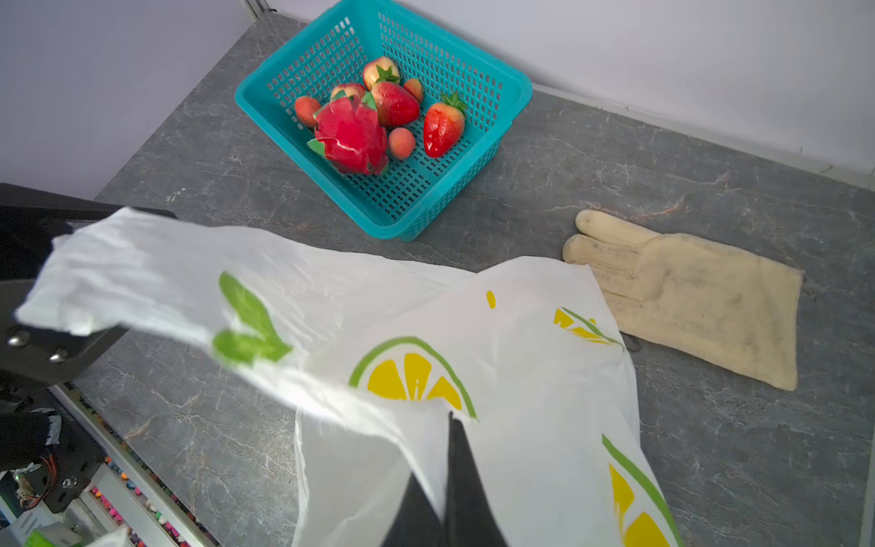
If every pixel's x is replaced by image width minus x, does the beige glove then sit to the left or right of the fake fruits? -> left
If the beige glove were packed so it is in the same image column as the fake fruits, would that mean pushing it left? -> yes
